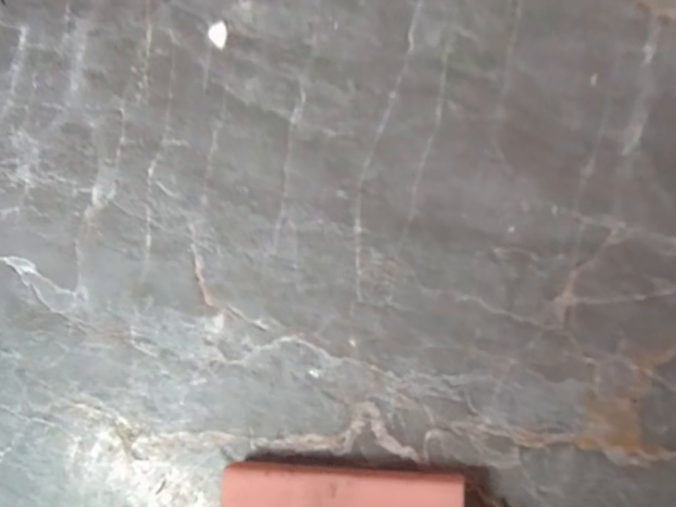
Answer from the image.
[request] Find the distance between the spot at (x=260, y=493) and the camera. Use inches. Roughly is fine.
[reply] Looks like 4 inches.
[request] Find the distance between the spot at (x=377, y=305) and the camera. Use inches. Roughly is fine.
[reply] Looks like 5 inches.
[request] Find the distance between the spot at (x=43, y=31) and the camera. Use inches. Roughly is fine.
[reply] Looks like 6 inches.
[request] Find the distance between the spot at (x=218, y=135) and the camera. Use inches. Roughly is fine.
[reply] Looks like 5 inches.
